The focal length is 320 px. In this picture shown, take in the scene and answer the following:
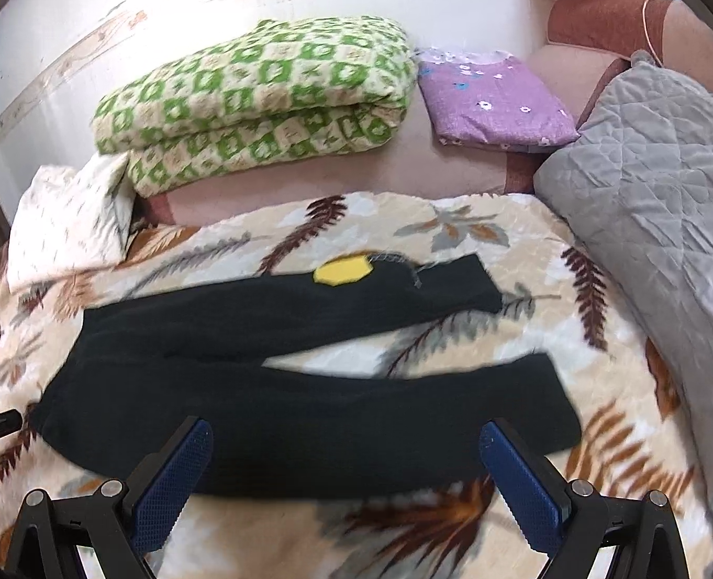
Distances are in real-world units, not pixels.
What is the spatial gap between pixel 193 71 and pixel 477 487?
55.2 cm

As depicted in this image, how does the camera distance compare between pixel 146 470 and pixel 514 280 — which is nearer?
pixel 146 470

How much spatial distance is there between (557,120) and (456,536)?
1.913ft

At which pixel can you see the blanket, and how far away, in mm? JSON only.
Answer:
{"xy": [441, 543], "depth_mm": 155}

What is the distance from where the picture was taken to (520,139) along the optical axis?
1.416 feet

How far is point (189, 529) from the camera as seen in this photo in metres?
0.165

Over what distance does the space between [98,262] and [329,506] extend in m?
0.545

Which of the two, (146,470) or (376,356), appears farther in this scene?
(376,356)

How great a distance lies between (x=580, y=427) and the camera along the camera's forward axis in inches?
7.25

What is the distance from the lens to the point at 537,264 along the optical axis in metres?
0.365

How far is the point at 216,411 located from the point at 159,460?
0.185m

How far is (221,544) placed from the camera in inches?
6.21

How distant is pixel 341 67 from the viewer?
329 mm

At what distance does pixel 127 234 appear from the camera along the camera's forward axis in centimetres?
48.7

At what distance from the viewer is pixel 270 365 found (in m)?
0.277

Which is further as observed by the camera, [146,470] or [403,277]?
[403,277]

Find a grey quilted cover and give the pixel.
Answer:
(666,187)

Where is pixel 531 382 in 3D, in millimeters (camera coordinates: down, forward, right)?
(69, 219, 138)

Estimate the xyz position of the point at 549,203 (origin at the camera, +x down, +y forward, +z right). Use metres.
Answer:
(-0.152, 0.460, 0.323)

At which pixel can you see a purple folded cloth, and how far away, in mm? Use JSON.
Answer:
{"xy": [488, 100], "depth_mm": 451}
